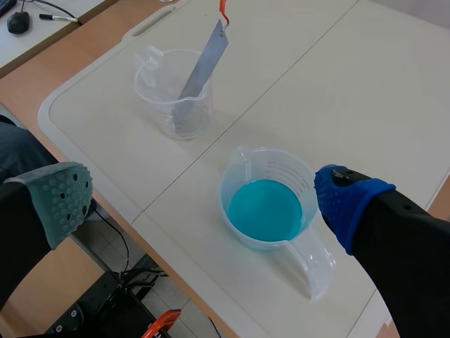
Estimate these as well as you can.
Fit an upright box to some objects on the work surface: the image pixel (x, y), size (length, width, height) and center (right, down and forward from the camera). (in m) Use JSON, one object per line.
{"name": "measuring jug", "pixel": [247, 165], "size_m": [0.143, 0.092, 0.087], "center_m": [0.061, 0.051, 0.286]}

